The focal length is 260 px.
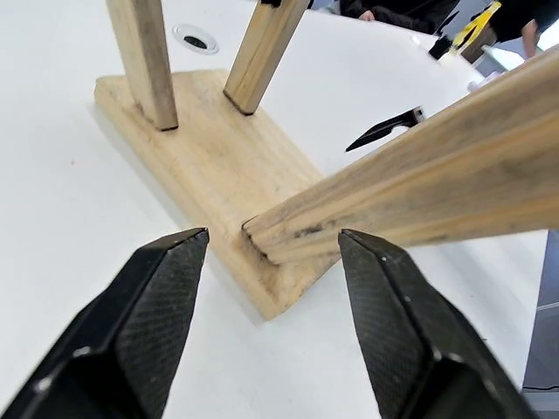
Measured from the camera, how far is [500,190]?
3.11 inches

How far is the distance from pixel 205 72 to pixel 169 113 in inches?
3.97

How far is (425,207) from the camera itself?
0.318 feet

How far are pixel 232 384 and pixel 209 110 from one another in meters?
0.223

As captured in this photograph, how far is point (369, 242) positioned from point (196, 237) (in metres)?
0.057

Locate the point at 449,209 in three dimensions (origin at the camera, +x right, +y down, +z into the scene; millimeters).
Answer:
(59, -4, 92)

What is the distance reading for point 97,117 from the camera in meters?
0.209

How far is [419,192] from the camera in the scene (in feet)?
0.314

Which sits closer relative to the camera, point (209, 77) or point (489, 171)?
point (489, 171)

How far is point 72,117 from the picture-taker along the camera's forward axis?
20.0 centimetres

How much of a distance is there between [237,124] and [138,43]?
0.354 ft

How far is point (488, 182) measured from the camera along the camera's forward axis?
0.080m

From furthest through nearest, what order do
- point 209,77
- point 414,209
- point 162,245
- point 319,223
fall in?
point 209,77 → point 319,223 → point 414,209 → point 162,245

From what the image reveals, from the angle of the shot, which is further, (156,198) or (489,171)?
(156,198)

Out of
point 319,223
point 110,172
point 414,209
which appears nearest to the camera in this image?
point 414,209

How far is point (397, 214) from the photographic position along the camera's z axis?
106mm

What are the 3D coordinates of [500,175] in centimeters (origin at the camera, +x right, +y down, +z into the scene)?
(6.4, -1.4, 7.7)

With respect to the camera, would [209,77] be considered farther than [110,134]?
Yes

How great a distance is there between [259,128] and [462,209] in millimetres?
216

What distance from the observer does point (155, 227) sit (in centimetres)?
18.8

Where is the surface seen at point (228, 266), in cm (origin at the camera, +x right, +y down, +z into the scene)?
(-3.7, 3.2, 19.2)

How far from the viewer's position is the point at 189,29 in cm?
32.3

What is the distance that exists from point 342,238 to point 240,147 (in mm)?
173
